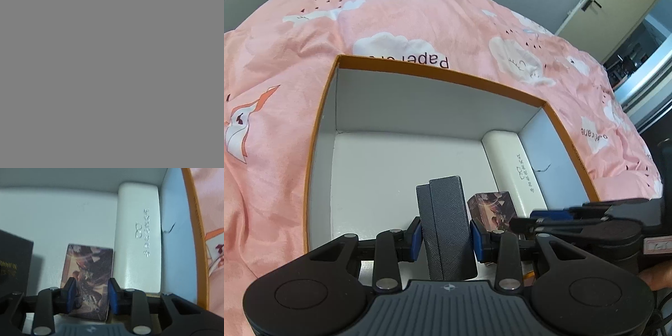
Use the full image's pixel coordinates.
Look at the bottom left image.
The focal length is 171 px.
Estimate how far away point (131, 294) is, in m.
0.10
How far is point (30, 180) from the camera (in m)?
0.26
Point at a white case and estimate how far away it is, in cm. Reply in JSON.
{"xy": [138, 236], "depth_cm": 20.6}
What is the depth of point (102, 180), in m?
0.25
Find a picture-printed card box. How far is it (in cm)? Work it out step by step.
Pixel: (88, 270)
Endpoints: (81, 319), (90, 245)
Span in pixels = sqrt((90 - 81)^2 + (319 - 245)^2) = 75 px
Real span ≈ 8.7 cm
Depth = focal length * real span / span in pixels = 171 * 8.7 / 75 = 19.8 cm
